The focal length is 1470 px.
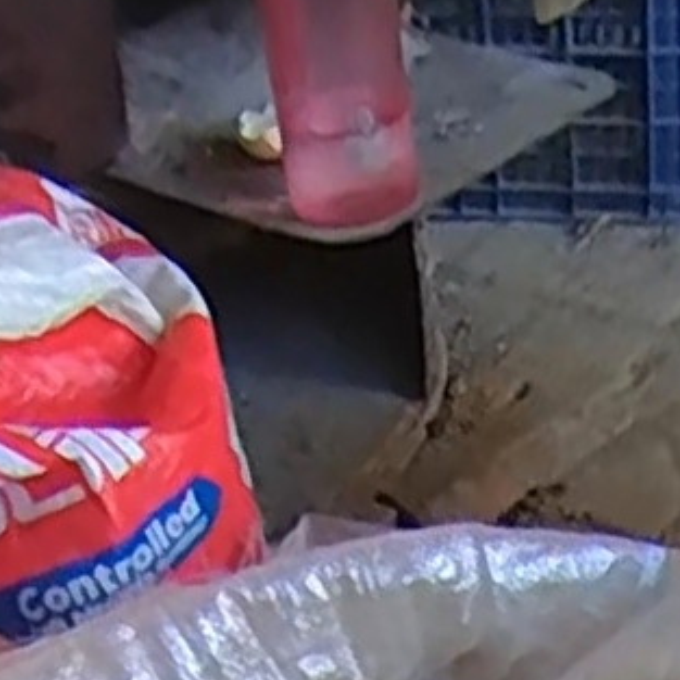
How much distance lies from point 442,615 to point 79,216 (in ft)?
1.149

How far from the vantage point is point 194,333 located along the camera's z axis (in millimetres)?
688

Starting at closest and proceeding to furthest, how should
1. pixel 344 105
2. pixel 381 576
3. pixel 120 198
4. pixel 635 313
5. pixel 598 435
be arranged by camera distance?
pixel 381 576
pixel 344 105
pixel 120 198
pixel 598 435
pixel 635 313

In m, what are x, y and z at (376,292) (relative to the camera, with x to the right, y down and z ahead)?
(0.036, -0.046, 1.435)

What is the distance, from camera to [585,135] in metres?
1.520

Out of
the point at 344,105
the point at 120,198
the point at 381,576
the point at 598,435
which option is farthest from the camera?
the point at 598,435

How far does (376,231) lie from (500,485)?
1.413 feet

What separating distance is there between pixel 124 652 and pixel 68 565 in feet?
0.492

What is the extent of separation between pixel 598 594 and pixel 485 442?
0.646 metres

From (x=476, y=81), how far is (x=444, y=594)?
0.522 meters

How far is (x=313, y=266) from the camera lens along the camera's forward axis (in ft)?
4.482

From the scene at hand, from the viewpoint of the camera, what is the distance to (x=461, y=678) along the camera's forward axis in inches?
20.26

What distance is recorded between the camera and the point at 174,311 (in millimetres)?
714

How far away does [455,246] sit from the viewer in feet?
5.103

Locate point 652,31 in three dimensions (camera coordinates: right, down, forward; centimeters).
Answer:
(30.8, -30.3, 145.3)

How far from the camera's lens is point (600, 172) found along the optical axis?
1.539 metres

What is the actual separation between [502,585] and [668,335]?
90.9 centimetres

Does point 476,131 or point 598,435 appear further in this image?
point 598,435

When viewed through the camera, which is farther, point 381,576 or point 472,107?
point 472,107

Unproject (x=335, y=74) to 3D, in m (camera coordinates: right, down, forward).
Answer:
(-0.001, -0.137, 0.788)

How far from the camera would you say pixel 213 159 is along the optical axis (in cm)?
87.0

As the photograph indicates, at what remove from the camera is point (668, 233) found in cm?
152.0

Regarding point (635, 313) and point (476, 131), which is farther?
point (635, 313)
